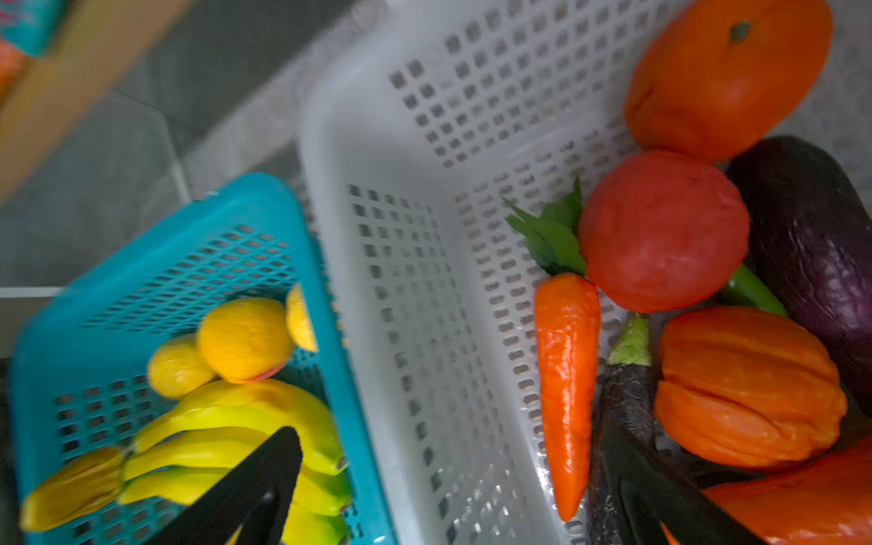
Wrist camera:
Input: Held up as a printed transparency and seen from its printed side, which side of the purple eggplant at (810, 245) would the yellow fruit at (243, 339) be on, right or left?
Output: Left.
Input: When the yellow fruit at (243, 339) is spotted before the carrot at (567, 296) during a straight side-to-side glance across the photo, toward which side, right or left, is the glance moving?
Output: Right.
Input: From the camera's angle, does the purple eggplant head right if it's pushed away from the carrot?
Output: Yes.
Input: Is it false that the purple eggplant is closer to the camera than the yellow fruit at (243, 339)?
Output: No.
